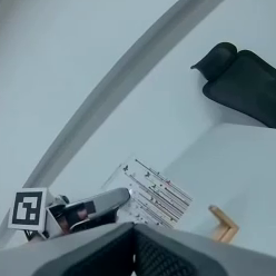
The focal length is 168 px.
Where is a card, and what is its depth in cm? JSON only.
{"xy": [152, 186], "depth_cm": 28.8}
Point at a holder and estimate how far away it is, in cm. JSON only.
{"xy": [224, 221], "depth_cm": 25.9}
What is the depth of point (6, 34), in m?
1.096
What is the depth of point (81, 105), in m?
1.065
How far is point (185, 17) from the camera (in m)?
0.940
